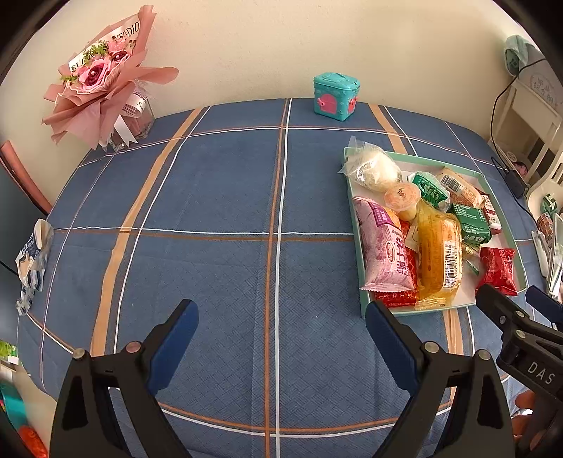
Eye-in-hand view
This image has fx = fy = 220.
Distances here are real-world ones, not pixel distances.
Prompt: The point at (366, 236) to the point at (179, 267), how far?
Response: The straight-line distance between the point at (366, 236) and the point at (179, 267) is 21.0cm.

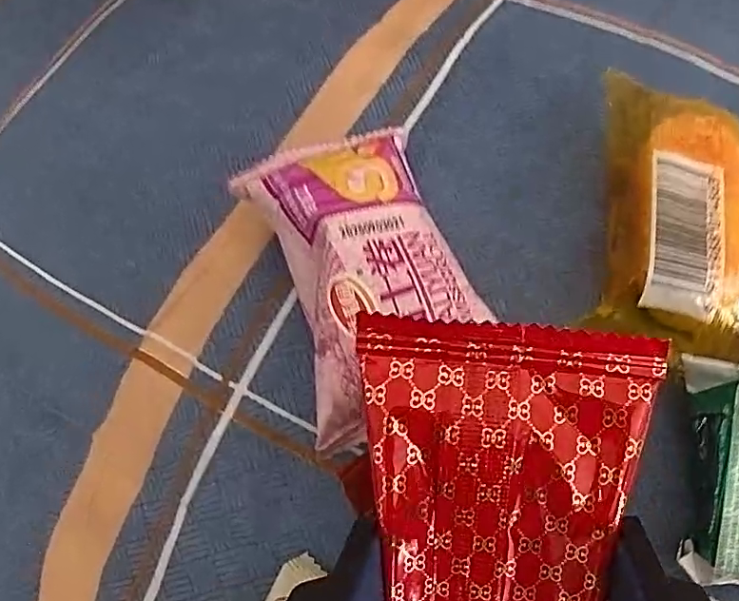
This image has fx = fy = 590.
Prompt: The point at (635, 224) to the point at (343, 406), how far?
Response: The straight-line distance between the point at (635, 224) and the point at (343, 406) is 10.0cm.

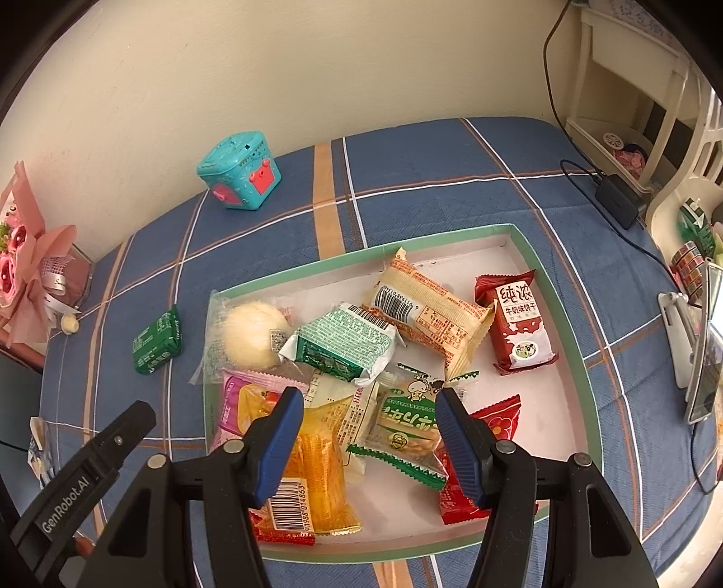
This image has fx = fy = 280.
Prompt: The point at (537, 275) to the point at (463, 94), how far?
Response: The straight-line distance between the point at (537, 275) and the point at (463, 94) is 35.6cm.

